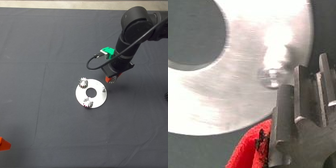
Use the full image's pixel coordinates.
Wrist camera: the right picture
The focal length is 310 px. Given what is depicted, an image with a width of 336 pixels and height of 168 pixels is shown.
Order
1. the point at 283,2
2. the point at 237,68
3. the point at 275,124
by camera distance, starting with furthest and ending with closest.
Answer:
the point at 237,68
the point at 283,2
the point at 275,124

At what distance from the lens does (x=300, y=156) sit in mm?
78

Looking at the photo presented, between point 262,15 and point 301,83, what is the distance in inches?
3.34

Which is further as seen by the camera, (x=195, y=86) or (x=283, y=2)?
(x=195, y=86)

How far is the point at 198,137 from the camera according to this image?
0.22m

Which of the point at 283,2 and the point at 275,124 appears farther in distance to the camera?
the point at 283,2

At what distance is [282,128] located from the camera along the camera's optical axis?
3.08 inches

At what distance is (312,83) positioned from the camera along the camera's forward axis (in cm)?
8.6

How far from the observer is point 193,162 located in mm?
231

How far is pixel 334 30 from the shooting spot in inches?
6.39

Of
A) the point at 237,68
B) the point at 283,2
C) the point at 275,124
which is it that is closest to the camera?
the point at 275,124

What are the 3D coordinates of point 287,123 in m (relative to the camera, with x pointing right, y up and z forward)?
(0.009, -0.010, 0.079)

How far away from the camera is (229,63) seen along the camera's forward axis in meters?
0.18

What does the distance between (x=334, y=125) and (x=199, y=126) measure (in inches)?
5.62

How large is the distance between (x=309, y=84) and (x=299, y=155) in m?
0.02

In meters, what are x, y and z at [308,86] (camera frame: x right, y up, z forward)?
(0.015, -0.001, 0.084)

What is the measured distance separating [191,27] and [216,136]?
75mm

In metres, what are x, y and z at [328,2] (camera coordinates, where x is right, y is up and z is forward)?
(0.039, 0.042, 0.156)

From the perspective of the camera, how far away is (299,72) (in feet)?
0.29

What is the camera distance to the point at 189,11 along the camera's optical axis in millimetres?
175

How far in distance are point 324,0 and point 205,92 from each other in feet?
0.28
